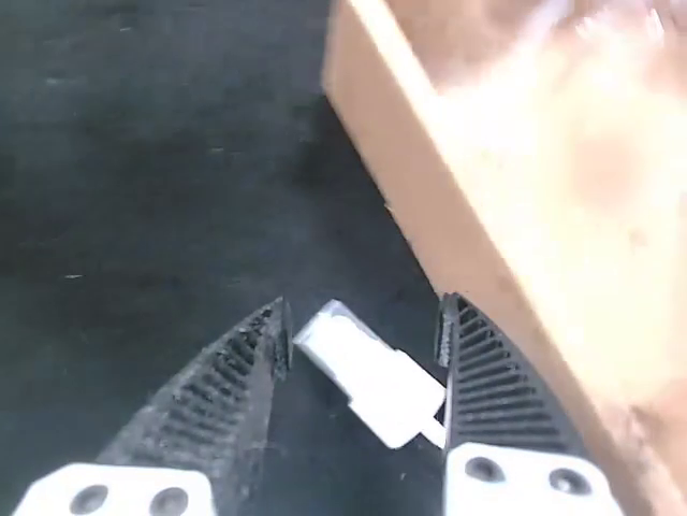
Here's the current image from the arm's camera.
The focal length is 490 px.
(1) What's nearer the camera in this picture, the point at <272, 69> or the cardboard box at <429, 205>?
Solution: Going with the cardboard box at <429, 205>.
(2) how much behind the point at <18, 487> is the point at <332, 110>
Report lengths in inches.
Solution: The point at <332, 110> sits 1.8 inches further back.
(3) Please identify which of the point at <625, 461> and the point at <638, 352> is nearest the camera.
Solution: The point at <625, 461> is nearer.
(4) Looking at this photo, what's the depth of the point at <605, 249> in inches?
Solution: 7.1 inches.
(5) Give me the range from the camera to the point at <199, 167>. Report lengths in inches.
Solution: It's 7.0 inches away.
